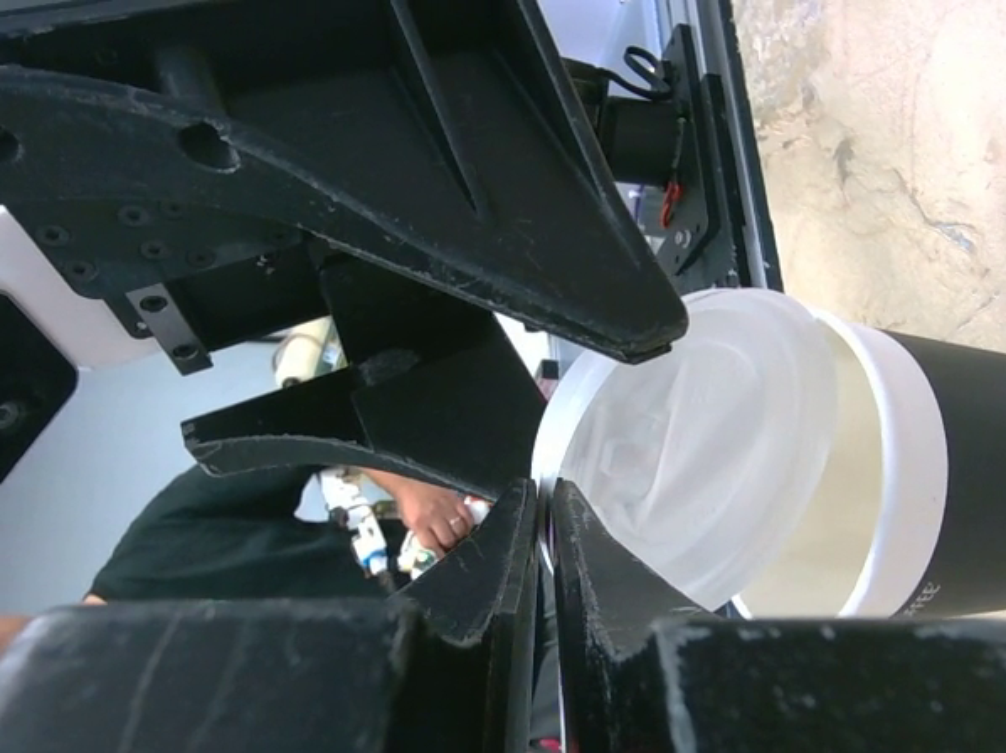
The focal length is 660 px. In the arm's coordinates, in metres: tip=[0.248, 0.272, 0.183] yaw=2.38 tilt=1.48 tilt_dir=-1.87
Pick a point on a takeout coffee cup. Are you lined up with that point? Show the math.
Takeout coffee cup: pixel (993, 488)
Where the gripper would land, going straight down: (812, 498)
Gap right in the image ≈ 0.023 m
Gap up in the image ≈ 0.001 m
Image right, in the arm's axes = (cos(yaw), sin(yaw)) = (cos(2.38), sin(2.38)) = (-0.724, 0.690)
Image up, in the arm's axes = (-sin(yaw), cos(yaw)) = (-0.690, -0.724)
Move = gap right * image right + gap up * image up = 0.023 * (-0.724, 0.690) + 0.001 * (-0.690, -0.724) = (-0.017, 0.015) m
New position = tip + move = (0.248, 0.272) + (-0.017, 0.015) = (0.231, 0.287) m
Length of the move = sqrt((-0.017)^2 + 0.015^2) = 0.023 m
Lined up (within 0.02 m)? 0.023 >= 0.02, so no
